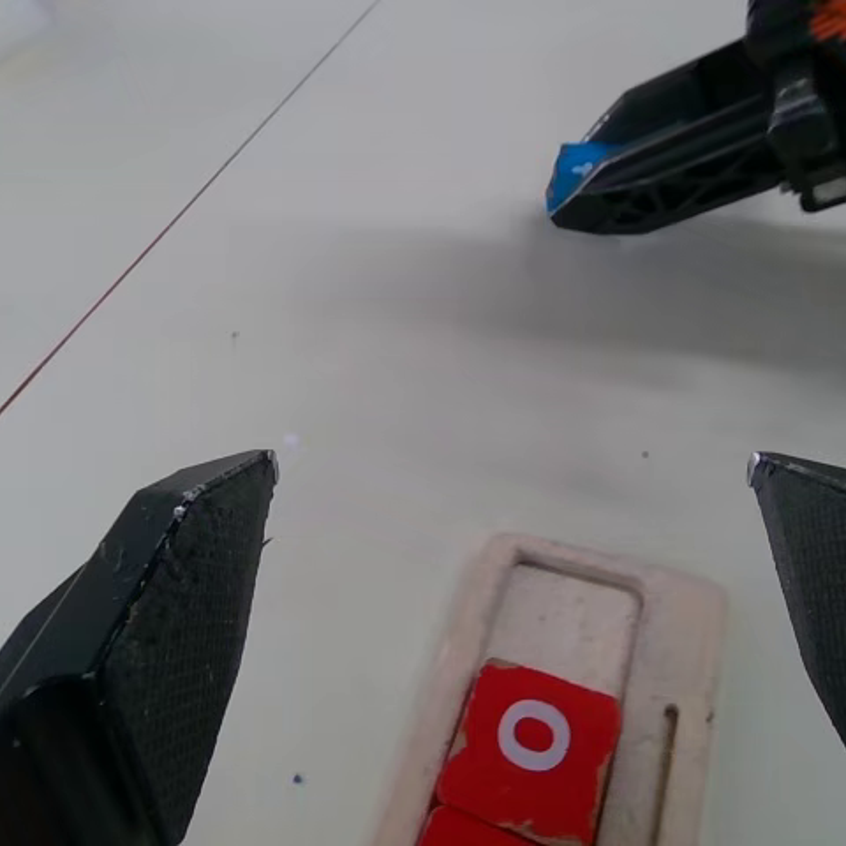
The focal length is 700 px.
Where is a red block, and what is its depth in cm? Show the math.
Location: (534, 741)
Edge pixels: (459, 729), (604, 779)
Apparent span = sqrt((604 - 459)**2 + (779 - 729)**2) = 153 px
Physical span ~ 3.1 cm
Distance = focal length * physical span / apparent span = 700 * 3.1 / 153 = 14.2 cm
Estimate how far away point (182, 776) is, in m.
0.07
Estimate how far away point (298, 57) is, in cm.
36.0
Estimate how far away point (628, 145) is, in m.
0.21
